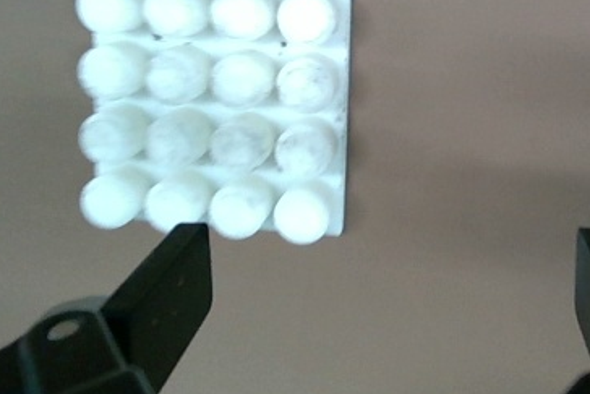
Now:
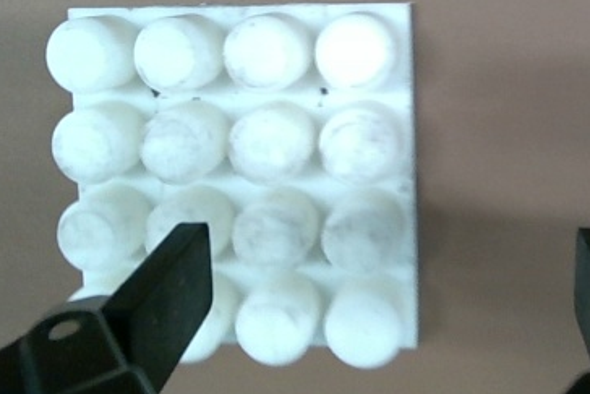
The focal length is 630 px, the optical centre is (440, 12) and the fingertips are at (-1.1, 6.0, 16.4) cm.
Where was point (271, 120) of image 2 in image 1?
[243, 62]
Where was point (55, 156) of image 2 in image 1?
[80, 79]
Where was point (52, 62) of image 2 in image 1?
[80, 9]
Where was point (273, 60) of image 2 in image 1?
[247, 19]
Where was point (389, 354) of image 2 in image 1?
[320, 237]
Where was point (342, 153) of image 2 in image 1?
[293, 89]
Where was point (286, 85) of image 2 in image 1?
[255, 38]
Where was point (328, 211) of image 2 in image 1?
[280, 131]
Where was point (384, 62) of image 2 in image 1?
[327, 25]
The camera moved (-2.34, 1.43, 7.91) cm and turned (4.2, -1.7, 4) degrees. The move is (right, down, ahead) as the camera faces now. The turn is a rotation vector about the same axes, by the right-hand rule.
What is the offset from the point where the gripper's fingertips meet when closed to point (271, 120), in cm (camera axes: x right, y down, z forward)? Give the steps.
In image 1: (243, 62)
Lens distortion: small
Without the rotation = (243, 62) rotated by (-4.2, 1.7, -4) degrees = (267, 121)
Disparity in x = 267 − 271 = -4 px, too small to triangulate
Estimated depth ≈ 21.6 cm
Right of the camera = (x − centre x) × depth ÷ focal length = (271 − 440) × 21.6 ÷ 630 = -5.8 cm
Down from the camera = (y − centre y) × depth ÷ focal length = (120 − 12) × 21.6 ÷ 630 = 3.7 cm
Offset = (right, down, depth) − fingertips = (-5.8, 3.7, 21.6) − (-1.1, 6.0, 16.4) = (-4.7, -2.3, 5.2) cm
Between the fingers? no
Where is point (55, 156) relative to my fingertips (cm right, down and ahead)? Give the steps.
In image 1: (80, 79)
Lens distortion: small
Without the rotation = (80, 79) rotated by (-4.2, 1.7, -4) degrees = (107, 149)
Disparity in x = 107 − 55 = 52 px
Pixels from centre = 107 − 440 = -333 px
Depth = (focal length × move right − pixels from centre × move ahead) ÷ disparity = (630 × (-2.34) − (-333) × 7.91) ÷ 52 = (-1474.2 − (-2634.03)) ÷ 52 = 1159.83 ÷ 52 = 22.3 cm
Right of the camera ≈ -13.8 cm
Down from the camera ≈ 5.2 cm
Offset = (right, down, depth) − fingertips = (-13.8, 5.2, 22.3) − (-1.1, 6.0, 16.4) = (-12.7, -0.8, 5.9) cm
Between the fingers? no
